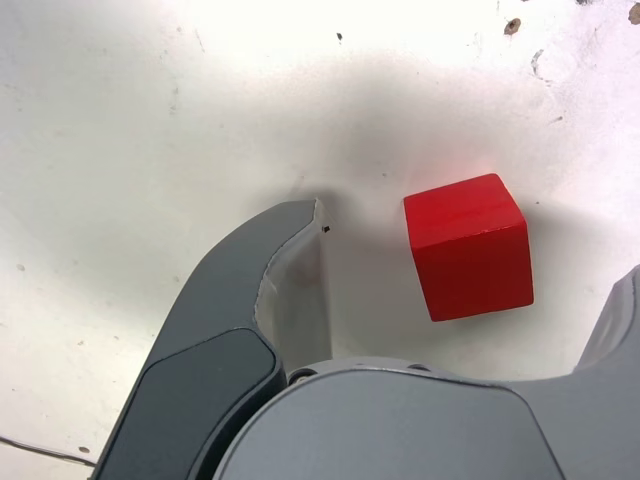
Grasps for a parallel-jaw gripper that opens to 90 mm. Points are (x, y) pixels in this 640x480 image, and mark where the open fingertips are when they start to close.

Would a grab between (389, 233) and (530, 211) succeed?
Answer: Yes

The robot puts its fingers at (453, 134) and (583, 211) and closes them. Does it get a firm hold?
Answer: No

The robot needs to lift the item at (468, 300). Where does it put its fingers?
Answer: [[388, 249], [536, 216]]

